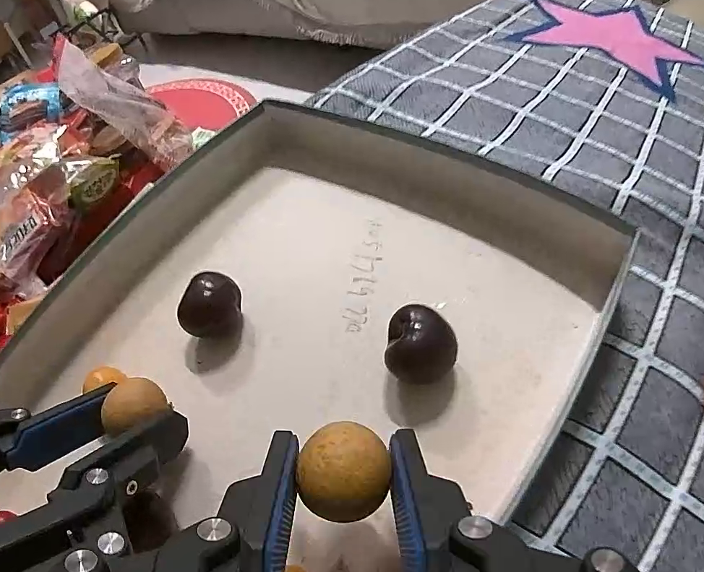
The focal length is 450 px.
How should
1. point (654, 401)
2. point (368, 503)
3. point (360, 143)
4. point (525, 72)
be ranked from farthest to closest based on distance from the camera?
point (525, 72) → point (360, 143) → point (654, 401) → point (368, 503)

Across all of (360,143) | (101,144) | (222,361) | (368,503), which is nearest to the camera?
(368,503)

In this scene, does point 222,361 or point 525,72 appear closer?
point 222,361

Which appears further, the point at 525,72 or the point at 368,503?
the point at 525,72

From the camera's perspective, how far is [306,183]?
23.5 cm

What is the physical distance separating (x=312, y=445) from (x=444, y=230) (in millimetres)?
125

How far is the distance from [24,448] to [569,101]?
1.131 ft

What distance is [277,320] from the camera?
18.5 cm

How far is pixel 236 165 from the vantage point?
0.244 m

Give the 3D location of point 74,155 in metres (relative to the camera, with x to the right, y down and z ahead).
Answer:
(-0.378, -0.191, 0.510)

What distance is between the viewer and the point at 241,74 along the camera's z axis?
1.565 meters

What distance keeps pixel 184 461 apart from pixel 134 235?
0.393 feet

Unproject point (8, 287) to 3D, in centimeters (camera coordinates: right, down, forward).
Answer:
(-42.4, -1.2, 43.1)

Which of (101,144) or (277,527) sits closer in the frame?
(277,527)

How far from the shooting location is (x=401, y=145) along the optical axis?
0.203m

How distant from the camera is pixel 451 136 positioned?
9.76 inches

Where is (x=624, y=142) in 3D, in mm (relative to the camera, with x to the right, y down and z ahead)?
(166, -92, 226)

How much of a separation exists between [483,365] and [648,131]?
210mm

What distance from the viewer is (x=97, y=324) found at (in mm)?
204

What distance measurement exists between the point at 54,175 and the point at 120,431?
19.56 inches

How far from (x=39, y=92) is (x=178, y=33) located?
5.062 feet

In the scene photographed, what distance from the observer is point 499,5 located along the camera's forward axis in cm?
36.1

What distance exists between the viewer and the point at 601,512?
0.120 m
